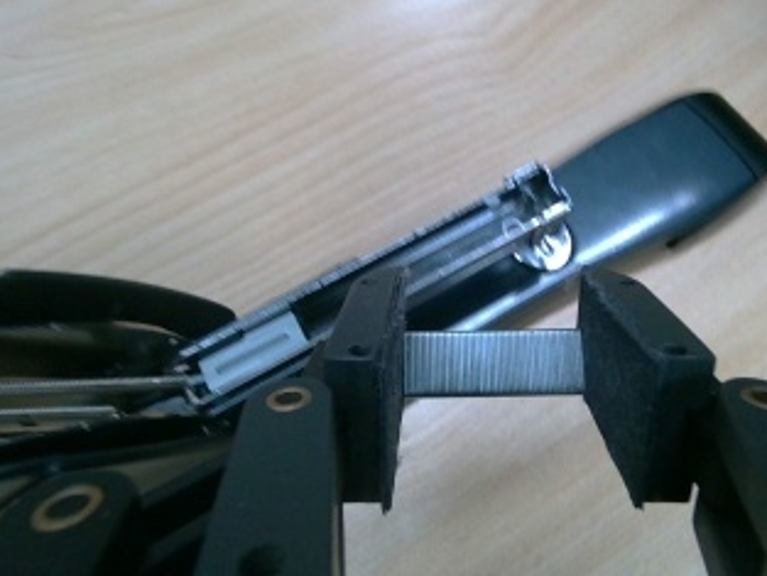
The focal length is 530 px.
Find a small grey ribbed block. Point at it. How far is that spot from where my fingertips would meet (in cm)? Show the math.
Where the fingertips would meet: at (482, 316), depth ≈ 11.4 cm
Small grey ribbed block: at (498, 361), depth ≈ 9.6 cm
Ahead = object depth − fingertip depth = 9.6 − 11.4 = -1.8 cm
Right of the fingertips ≈ 0.2 cm
Down from the fingertips ≈ 0.7 cm
Distance = √(ahead² + right² + down²) = √((-1.8)² + 0.2² + 0.7²) = 1.9 cm
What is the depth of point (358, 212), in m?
0.21
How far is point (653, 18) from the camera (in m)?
0.25
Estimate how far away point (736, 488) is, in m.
0.06
